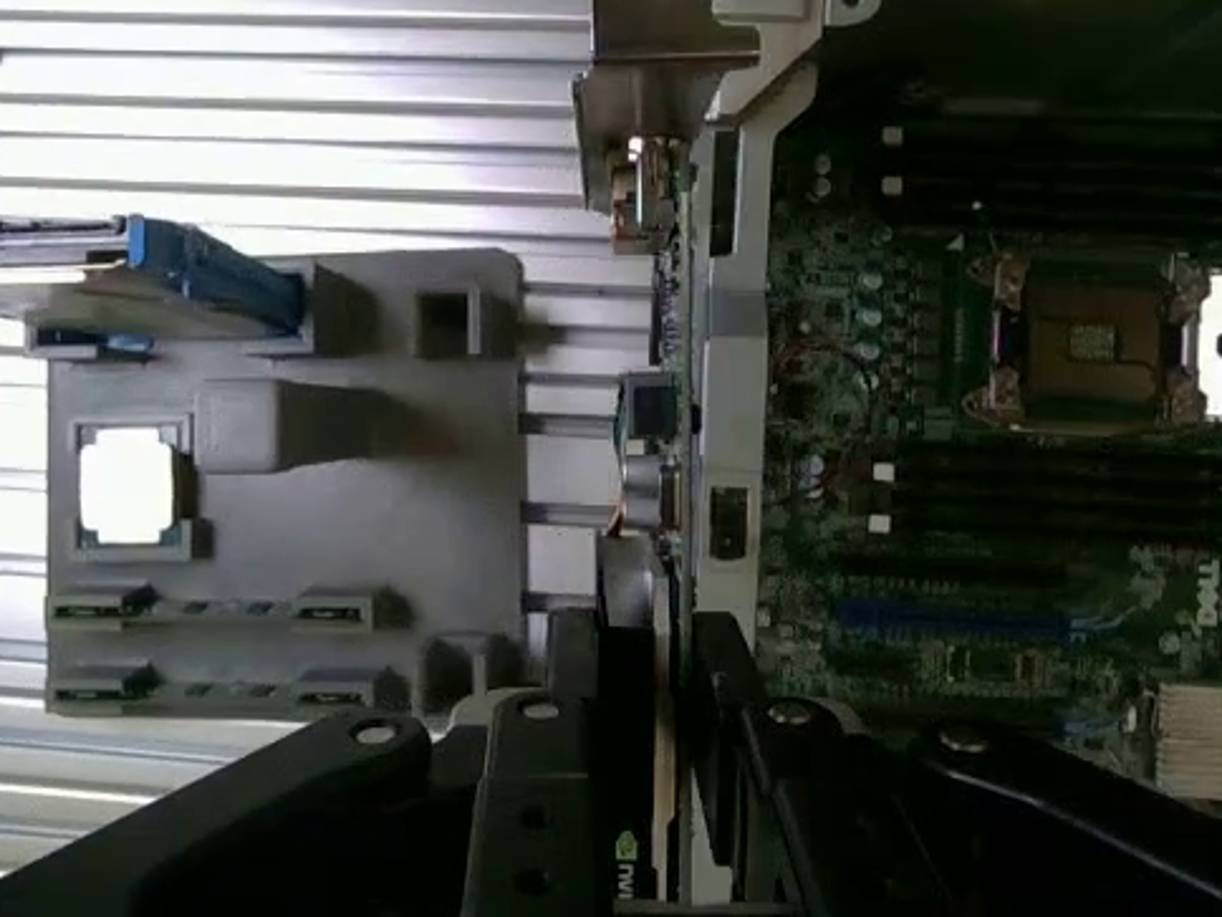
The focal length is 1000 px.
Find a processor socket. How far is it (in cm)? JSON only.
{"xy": [1091, 334], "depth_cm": 40.3}
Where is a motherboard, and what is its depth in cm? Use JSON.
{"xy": [1069, 413], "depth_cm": 40.3}
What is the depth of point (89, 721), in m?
0.457
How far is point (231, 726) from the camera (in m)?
0.449
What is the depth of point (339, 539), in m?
0.443
